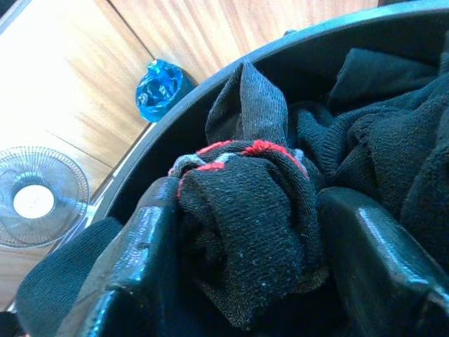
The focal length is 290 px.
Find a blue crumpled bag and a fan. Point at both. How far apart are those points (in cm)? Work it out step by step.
Blue crumpled bag: at (159, 82), depth ≈ 110.6 cm
Fan: at (38, 197), depth ≈ 84.2 cm
Offset in the image plane ≈ 51.5 cm
Depth offset = 110.6 - 84.2 = 26.4 cm
Distance = sqrt(offset in the image plane^2 + depth offset^2) = sqrt(51.5^2 + 26.4^2) = 57.9 cm
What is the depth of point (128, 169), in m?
0.182
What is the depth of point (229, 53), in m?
0.833
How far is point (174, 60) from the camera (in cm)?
106.3
